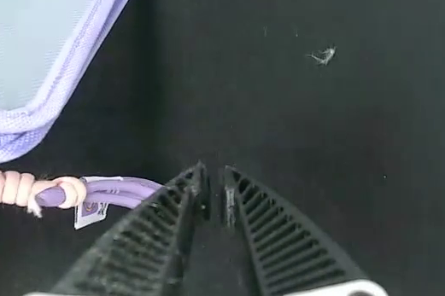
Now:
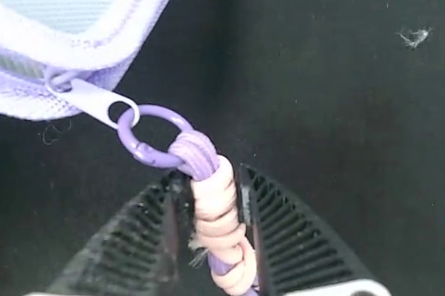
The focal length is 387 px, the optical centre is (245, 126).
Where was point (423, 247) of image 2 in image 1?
[362, 228]
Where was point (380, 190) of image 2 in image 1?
[318, 187]
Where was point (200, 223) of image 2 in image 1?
hidden
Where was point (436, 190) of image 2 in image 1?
[366, 179]
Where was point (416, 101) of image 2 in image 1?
[337, 110]
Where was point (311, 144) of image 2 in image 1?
[254, 159]
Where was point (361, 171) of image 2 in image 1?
[299, 174]
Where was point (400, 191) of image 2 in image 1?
[335, 185]
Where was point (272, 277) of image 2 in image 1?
on the gripper
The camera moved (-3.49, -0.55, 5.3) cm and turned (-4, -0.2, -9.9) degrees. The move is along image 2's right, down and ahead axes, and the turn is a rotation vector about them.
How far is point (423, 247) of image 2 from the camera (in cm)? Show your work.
Match in image 1: (362, 228)
Lens distortion: small
Without the rotation = (362, 228) rotated by (4, 0.2, 9.9) degrees = (345, 218)
Parallax in x = 345 - 423 = -78 px
Pixels from centre = 345 - 245 = 100 px
Depth = (focal length * move right - pixels from centre * move ahead) / parallax = (387 * (-3.49) - 100 * 5.3) / (-78) = (-1350.63 - 530) / (-78) = -1880.63 / (-78) = 24.1 cm
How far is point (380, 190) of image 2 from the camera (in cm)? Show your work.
Match in image 1: (318, 187)
Lens distortion: small
Without the rotation = (318, 187) rotated by (4, 0.2, 9.9) degrees = (310, 171)
Parallax in x = 310 - 380 = -70 px
Pixels from centre = 310 - 245 = 65 px
Depth = (focal length * move right - pixels from centre * move ahead) / parallax = (387 * (-3.49) - 65 * 5.3) / (-70) = (-1350.63 - 344.5) / (-70) = -1695.13 / (-70) = 24.2 cm
